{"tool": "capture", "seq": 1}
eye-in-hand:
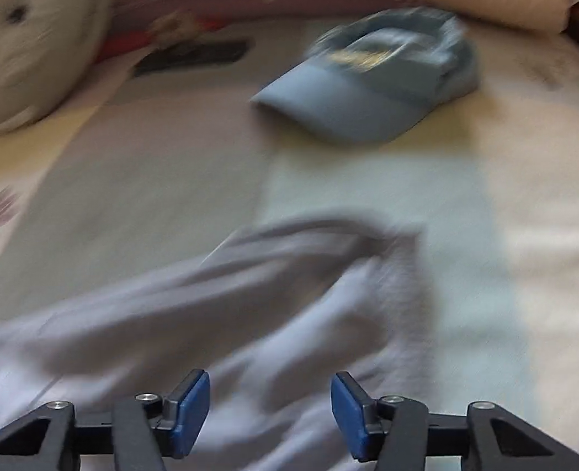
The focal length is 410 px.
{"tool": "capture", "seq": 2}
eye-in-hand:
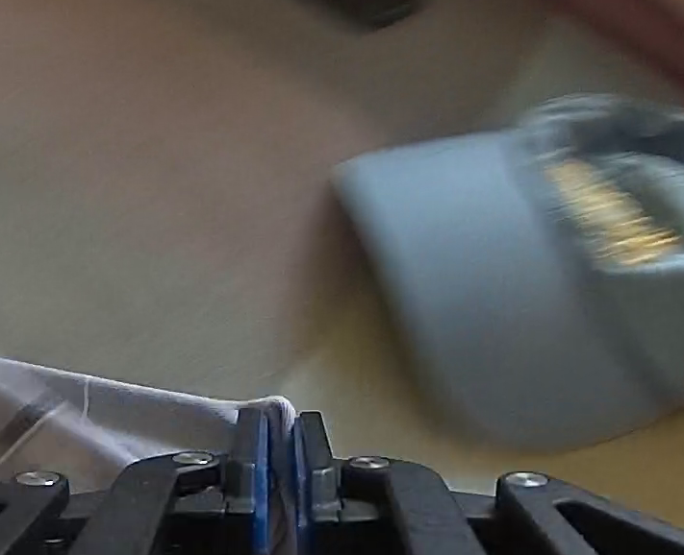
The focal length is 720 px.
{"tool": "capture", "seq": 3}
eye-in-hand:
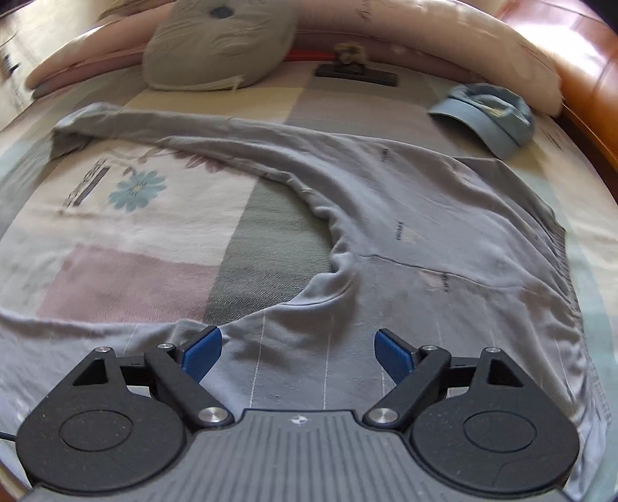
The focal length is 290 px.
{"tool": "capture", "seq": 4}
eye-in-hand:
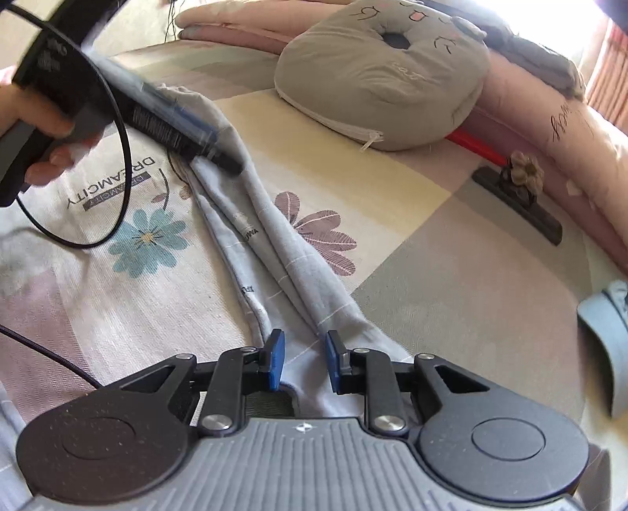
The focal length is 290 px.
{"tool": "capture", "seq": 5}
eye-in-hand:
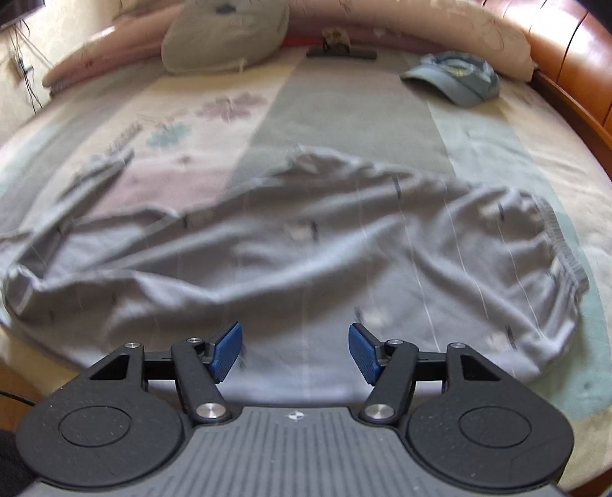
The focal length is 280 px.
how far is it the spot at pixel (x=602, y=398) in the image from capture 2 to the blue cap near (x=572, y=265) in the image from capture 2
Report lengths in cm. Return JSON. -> {"answer_cm": 5.2}
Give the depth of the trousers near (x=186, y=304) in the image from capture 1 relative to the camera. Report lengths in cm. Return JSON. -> {"answer_cm": 22.4}
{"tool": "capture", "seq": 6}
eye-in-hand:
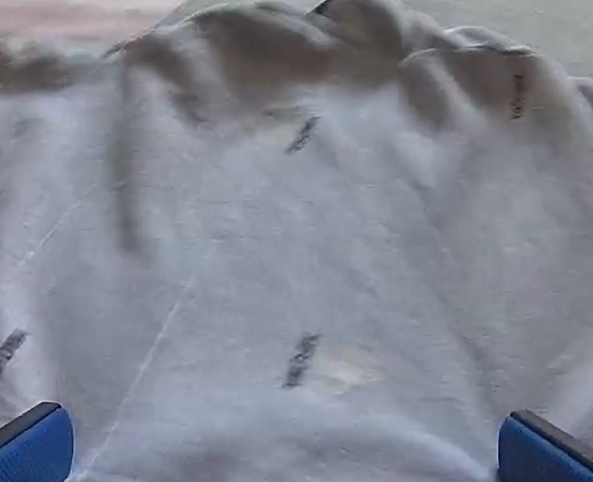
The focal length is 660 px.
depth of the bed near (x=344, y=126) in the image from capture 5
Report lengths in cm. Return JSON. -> {"answer_cm": 33.0}
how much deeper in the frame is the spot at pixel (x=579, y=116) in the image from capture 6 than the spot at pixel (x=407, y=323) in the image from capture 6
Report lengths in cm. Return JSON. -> {"answer_cm": 4.9}
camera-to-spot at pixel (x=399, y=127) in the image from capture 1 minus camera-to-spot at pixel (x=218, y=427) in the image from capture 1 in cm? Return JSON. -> {"answer_cm": 17.7}
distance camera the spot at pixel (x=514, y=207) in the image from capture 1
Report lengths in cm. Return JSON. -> {"answer_cm": 27.9}
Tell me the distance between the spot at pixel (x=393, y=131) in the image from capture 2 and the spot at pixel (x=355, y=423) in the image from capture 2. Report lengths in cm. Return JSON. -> {"answer_cm": 15.4}
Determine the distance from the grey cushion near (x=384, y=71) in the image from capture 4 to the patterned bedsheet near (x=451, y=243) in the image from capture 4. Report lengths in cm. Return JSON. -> {"answer_cm": 24.9}
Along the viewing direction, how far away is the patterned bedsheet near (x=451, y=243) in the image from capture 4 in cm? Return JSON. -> {"answer_cm": 24.3}
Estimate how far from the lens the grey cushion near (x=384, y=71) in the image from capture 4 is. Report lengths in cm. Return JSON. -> {"answer_cm": 31.1}
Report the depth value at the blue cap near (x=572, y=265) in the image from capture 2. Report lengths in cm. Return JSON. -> {"answer_cm": 25.7}
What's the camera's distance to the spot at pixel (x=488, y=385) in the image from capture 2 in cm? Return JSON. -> {"answer_cm": 24.0}
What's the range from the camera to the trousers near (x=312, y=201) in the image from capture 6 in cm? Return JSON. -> {"answer_cm": 20.7}
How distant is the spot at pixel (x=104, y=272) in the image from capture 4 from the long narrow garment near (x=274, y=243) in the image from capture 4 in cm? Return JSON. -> {"answer_cm": 12.9}
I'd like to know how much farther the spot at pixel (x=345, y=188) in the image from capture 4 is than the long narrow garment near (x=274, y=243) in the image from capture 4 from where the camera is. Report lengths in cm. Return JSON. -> {"answer_cm": 6.8}
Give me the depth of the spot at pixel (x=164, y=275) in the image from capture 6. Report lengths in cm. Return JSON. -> {"answer_cm": 18.7}
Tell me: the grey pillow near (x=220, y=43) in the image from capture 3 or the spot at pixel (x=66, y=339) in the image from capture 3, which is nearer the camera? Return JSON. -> {"answer": "spot at pixel (x=66, y=339) in the image from capture 3"}
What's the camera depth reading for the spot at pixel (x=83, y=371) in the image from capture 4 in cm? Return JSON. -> {"answer_cm": 12.9}
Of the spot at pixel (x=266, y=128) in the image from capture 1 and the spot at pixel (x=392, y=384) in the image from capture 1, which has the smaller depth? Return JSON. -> {"answer": "spot at pixel (x=392, y=384) in the image from capture 1"}
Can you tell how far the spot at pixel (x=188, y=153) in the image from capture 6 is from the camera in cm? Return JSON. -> {"answer_cm": 22.5}
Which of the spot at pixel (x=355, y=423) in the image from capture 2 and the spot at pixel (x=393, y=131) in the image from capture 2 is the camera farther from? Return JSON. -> {"answer": "spot at pixel (x=393, y=131) in the image from capture 2"}
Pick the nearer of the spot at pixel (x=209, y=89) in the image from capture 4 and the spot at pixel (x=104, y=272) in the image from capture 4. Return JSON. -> {"answer": "spot at pixel (x=104, y=272) in the image from capture 4"}
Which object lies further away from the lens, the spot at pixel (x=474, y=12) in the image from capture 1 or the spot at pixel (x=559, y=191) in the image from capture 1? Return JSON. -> {"answer": "spot at pixel (x=474, y=12) in the image from capture 1"}
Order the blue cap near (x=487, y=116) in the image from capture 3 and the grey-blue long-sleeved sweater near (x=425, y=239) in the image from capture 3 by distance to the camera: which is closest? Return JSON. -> {"answer": "grey-blue long-sleeved sweater"}
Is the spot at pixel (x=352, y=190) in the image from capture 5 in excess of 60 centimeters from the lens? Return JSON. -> {"answer": false}
